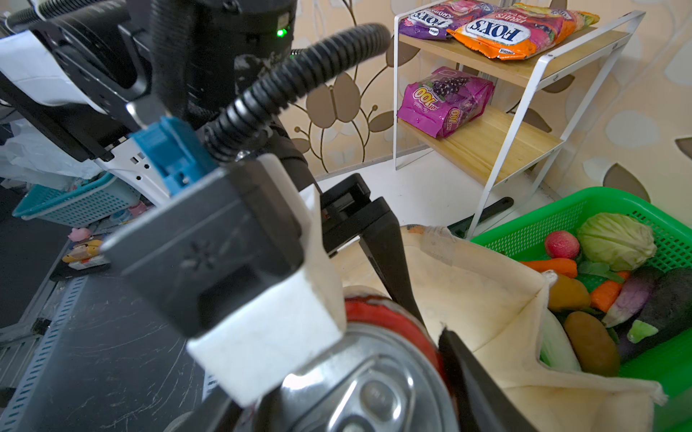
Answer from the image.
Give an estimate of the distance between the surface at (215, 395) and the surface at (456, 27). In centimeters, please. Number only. 50.5
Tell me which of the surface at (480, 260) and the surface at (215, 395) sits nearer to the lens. surface at (215, 395)
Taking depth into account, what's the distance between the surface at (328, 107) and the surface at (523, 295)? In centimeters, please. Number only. 60.6
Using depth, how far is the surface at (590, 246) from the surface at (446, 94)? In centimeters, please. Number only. 38.6
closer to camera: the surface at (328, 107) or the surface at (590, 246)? surface at (590, 246)
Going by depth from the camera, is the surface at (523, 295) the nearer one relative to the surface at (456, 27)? yes
